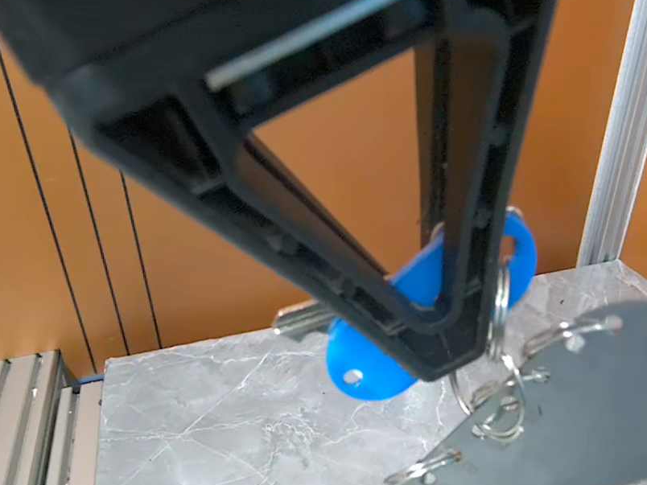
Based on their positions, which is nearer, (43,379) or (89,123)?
(89,123)

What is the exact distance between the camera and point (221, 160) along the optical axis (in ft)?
0.234

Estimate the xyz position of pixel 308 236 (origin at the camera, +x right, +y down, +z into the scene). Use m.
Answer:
(-0.002, -0.001, 0.083)

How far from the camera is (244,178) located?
0.074m

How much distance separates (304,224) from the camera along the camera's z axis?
0.272 ft

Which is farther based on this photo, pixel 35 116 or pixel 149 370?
pixel 149 370

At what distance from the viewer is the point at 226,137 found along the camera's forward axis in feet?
0.230

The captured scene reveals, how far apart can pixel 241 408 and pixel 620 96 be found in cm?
59.4

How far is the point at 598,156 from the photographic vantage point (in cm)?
72.2

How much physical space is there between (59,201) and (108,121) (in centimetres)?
55.7

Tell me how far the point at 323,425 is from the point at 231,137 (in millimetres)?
469

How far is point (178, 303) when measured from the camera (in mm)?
645

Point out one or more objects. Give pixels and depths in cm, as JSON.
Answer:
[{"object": "keys", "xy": [358, 371], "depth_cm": 10.9}]

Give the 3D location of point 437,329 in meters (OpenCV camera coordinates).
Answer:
(0.022, 0.016, 0.100)

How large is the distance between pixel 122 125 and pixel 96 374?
0.646m

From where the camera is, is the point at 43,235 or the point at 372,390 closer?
the point at 372,390

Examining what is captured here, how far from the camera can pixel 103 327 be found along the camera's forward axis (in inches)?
24.95

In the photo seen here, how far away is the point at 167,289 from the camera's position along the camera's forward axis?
2.083 ft
